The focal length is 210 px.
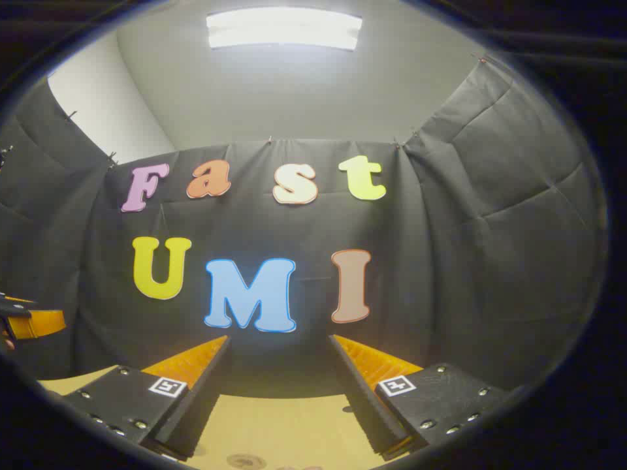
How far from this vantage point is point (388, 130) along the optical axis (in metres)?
2.54

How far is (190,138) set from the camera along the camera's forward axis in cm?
245.9

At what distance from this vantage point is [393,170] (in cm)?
105.2

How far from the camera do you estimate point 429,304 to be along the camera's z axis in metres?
0.72

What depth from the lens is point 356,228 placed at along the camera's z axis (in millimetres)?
868

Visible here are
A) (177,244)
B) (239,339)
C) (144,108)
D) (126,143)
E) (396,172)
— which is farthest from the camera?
(144,108)

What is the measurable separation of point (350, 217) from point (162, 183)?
3.073ft

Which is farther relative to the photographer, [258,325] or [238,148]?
[238,148]

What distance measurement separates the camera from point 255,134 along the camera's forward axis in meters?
2.60

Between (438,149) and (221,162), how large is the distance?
1141mm

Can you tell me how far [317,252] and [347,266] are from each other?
0.13m

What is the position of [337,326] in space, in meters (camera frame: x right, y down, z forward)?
(0.101, 0.383, 0.718)

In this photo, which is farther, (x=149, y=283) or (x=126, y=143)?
(x=126, y=143)

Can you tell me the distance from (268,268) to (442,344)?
0.78 meters

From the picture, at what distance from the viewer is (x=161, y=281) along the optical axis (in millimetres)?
656

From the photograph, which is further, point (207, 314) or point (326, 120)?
point (326, 120)

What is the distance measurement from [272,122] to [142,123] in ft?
5.85

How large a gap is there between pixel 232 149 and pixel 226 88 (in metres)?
1.78

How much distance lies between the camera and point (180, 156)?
93.9cm

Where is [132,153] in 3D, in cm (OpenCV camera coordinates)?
(-198.1, -109.1, 152.8)

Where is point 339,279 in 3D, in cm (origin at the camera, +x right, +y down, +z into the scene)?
(10.0, 18.8, 77.8)

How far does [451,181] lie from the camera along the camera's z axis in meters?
0.75

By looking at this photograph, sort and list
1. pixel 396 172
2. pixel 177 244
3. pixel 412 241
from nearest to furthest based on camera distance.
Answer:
1. pixel 177 244
2. pixel 412 241
3. pixel 396 172
